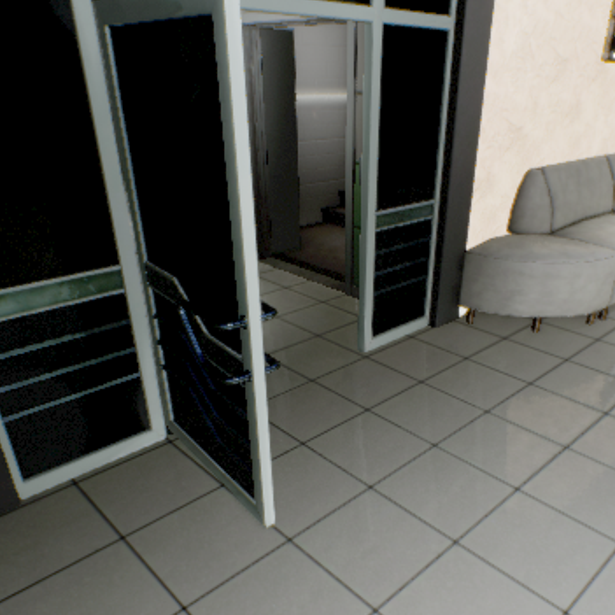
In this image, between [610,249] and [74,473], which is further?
[610,249]

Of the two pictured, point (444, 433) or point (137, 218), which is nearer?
point (137, 218)

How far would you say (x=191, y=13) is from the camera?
1828 mm

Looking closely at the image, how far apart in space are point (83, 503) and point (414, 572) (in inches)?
60.2

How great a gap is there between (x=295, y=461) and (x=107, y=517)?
90 cm

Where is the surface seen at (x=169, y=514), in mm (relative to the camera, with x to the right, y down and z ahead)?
(-613, 939, 2472)

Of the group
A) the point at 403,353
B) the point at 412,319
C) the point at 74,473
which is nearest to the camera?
the point at 74,473

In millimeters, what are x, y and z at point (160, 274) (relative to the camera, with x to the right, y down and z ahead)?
(-641, -127, 2605)

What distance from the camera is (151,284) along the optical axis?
2734 mm

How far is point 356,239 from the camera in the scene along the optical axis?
4840 mm

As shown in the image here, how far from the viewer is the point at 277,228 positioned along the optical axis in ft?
20.3

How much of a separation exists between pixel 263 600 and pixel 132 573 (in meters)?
0.55

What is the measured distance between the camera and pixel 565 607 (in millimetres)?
1897

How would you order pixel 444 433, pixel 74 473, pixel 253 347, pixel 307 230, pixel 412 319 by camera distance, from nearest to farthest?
pixel 253 347, pixel 74 473, pixel 444 433, pixel 412 319, pixel 307 230

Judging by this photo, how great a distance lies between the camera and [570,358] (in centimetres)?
381

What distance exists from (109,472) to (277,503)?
2.89ft

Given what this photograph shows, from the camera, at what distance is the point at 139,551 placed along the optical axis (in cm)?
227

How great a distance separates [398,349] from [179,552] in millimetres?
2235

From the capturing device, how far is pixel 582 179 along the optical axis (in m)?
4.87

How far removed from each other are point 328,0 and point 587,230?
282 centimetres

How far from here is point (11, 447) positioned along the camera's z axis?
2.52 metres

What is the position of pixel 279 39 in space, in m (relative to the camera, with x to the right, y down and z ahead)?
(-0.22, -2.42, 5.62)
